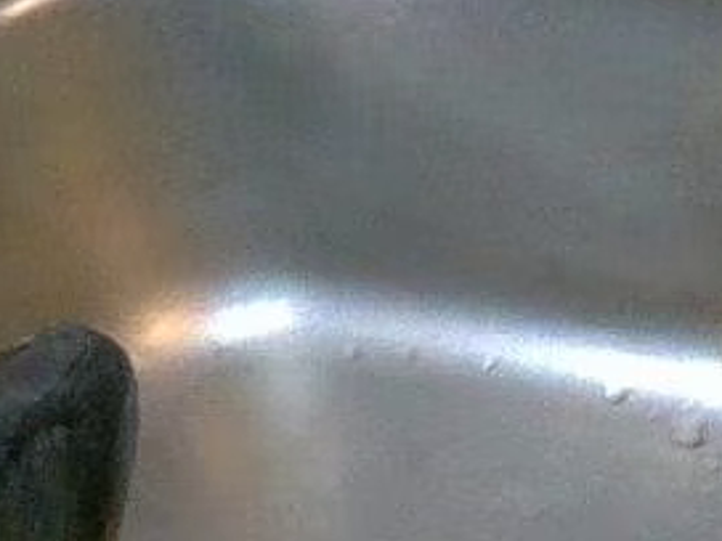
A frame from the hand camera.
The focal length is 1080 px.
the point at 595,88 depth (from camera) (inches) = 11
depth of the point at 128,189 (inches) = 14
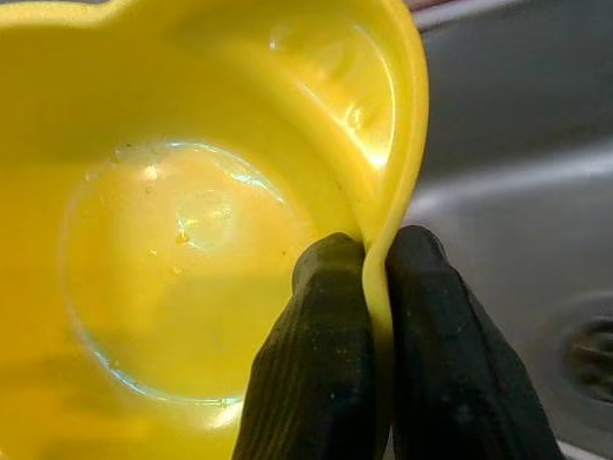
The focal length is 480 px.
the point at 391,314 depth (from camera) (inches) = 3
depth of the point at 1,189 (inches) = 5
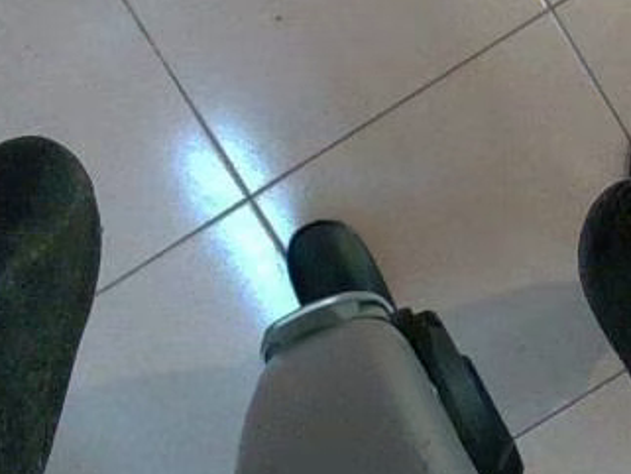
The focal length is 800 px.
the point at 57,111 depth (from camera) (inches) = 25
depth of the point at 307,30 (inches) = 25
